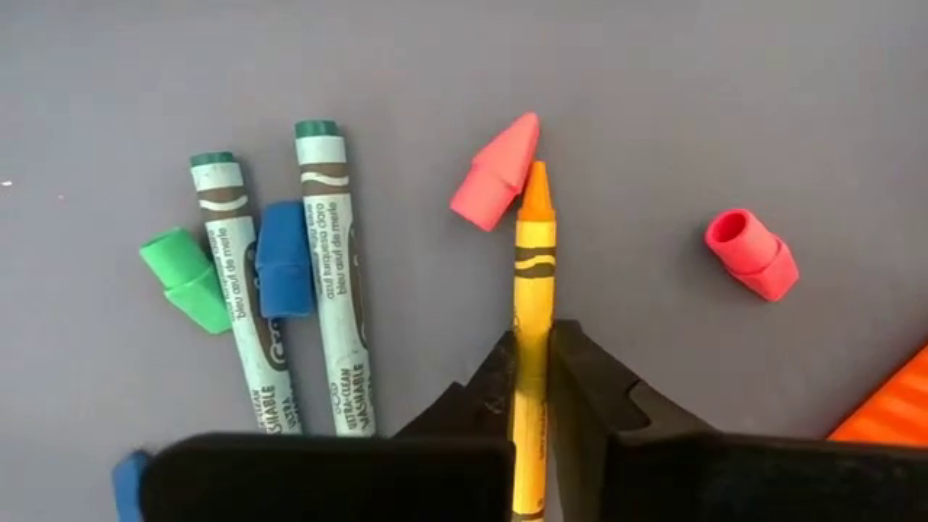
The blue cap located at <284, 270> — how long is it? Tell me briefly.
=> I'd put the blue cap located at <284, 270> at 22 mm.
